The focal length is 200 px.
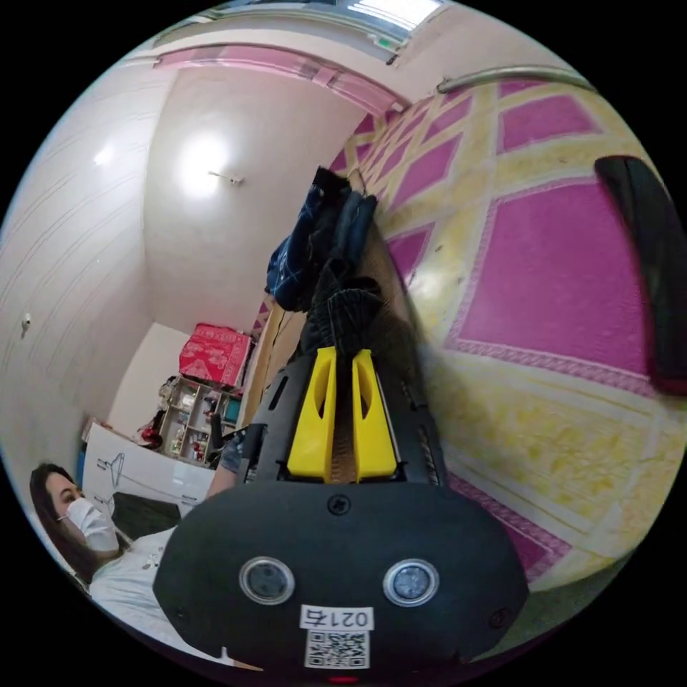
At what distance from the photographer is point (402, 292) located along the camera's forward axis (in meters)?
0.264

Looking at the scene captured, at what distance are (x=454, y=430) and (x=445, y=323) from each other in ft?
0.339

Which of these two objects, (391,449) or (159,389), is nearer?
(391,449)

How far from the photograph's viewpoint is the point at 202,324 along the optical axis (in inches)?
116.01

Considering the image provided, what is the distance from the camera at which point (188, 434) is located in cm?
228.4

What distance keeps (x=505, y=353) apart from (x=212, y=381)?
3.220m

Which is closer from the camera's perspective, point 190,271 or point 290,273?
point 290,273

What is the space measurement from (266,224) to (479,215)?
7.018ft

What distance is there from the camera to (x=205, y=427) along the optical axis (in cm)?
244.1

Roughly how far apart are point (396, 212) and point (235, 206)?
2.087m

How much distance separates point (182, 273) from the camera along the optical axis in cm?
220.0

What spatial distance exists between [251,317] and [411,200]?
2.858 meters

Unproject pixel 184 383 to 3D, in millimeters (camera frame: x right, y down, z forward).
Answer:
(-2423, 554, 2602)

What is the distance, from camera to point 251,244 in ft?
6.363

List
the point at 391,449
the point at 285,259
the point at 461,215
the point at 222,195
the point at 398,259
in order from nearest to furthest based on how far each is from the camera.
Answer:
the point at 391,449, the point at 461,215, the point at 398,259, the point at 285,259, the point at 222,195

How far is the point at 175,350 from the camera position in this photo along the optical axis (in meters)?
2.855

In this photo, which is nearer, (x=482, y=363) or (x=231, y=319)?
(x=482, y=363)

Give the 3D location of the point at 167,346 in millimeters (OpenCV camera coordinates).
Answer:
(-3021, -32, 2819)

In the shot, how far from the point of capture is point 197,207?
1577mm

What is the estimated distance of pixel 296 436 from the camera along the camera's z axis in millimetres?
69

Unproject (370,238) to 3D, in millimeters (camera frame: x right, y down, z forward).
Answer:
(71, -248, 416)

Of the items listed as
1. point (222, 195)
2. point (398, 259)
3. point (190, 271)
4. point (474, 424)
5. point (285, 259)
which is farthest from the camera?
point (190, 271)

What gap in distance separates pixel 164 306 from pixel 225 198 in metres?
2.282
